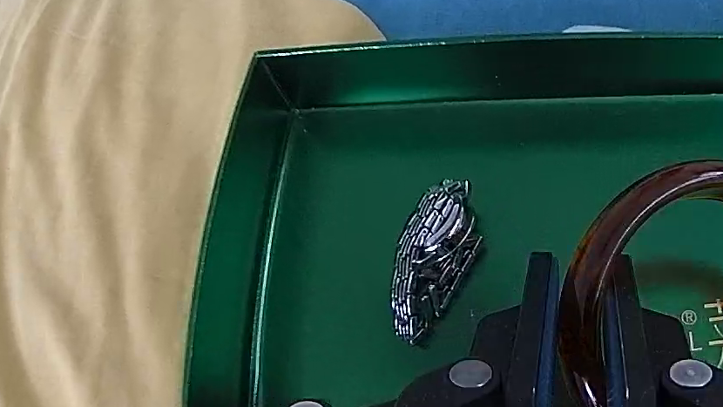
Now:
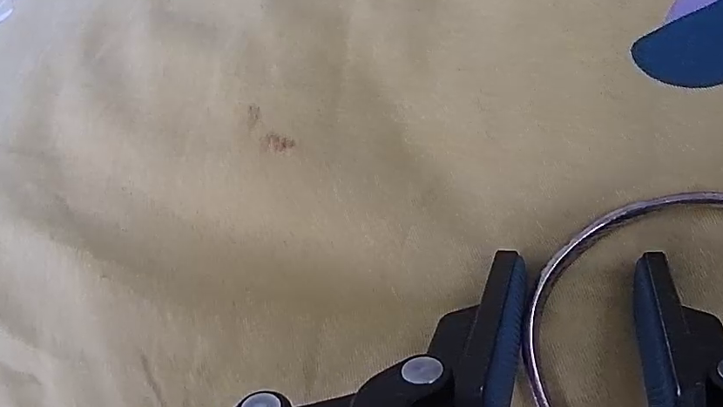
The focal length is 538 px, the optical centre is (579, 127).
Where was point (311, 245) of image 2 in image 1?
out of view
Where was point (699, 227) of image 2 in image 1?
out of view
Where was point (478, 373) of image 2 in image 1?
on the gripper
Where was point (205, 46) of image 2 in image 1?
out of view
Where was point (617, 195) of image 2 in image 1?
out of view
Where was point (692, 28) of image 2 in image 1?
out of view
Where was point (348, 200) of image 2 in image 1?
out of view
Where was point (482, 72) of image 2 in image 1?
out of view
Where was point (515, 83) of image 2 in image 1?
out of view
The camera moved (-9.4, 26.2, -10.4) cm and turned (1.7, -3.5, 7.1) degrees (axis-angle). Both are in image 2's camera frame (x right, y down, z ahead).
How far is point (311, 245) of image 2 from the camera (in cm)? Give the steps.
Same point in image 1: out of view, so can't triangulate
Estimated depth ≈ 11.3 cm
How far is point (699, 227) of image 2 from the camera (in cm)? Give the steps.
Same point in image 1: out of view, so can't triangulate
Estimated depth ≈ 11.4 cm
